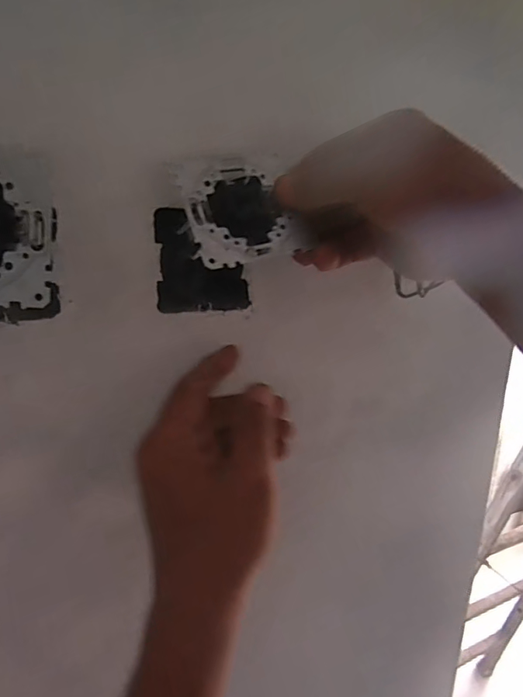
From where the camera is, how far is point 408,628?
56.7cm

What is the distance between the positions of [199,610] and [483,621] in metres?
1.674

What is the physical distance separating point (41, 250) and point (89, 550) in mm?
215

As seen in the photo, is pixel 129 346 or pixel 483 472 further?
pixel 483 472

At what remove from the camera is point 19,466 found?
0.989 ft

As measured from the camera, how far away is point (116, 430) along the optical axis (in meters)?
0.301

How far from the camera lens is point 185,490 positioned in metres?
0.242

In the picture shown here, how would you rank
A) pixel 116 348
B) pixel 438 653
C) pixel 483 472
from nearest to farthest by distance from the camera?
pixel 116 348 → pixel 483 472 → pixel 438 653

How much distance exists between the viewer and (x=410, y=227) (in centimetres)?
26.9

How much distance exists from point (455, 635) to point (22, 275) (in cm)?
58.4

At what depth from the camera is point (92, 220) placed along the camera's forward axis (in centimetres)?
27.7

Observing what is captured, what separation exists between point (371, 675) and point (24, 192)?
0.641m

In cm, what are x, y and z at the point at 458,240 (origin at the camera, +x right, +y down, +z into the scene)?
(10.4, -5.7, 25.6)

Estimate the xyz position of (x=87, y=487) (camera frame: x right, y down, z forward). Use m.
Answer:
(-0.113, 0.090, 0.314)

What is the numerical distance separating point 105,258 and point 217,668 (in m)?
0.223

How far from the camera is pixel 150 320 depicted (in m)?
0.305

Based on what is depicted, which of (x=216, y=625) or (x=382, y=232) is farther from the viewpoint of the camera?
(x=382, y=232)

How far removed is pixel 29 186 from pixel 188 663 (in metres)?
0.228

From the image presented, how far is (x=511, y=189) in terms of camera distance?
0.231 metres

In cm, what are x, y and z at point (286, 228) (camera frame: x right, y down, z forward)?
(1.5, -6.9, 28.0)

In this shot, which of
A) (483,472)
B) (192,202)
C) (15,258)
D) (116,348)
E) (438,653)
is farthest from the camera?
(438,653)

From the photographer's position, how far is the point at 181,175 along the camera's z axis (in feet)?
0.894

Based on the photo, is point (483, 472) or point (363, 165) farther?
point (483, 472)
